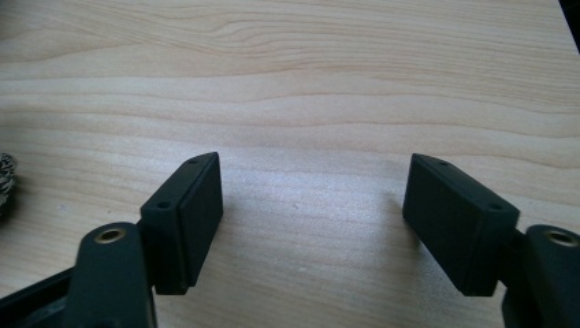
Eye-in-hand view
Operator: In this picture, how far from the camera is point (523, 219), in centimetres?
Robot: 10.7 cm from the camera.
Operator: How much distance separates the camera from point (41, 223), in centimetres?
Robot: 10.3 cm or so.
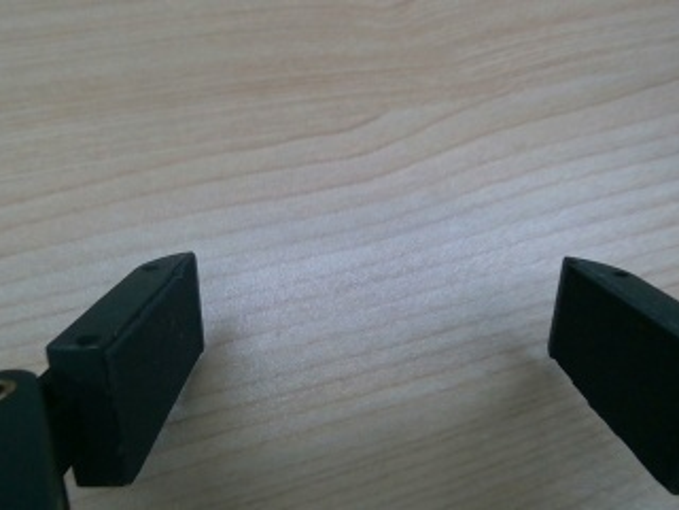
Operator: In this picture, how far from the camera is point (115, 39), in centimetres?
Robot: 15.1 cm from the camera.
Operator: How much distance separates the camera from point (234, 60), in centimetres?
Robot: 14.8 cm or so.
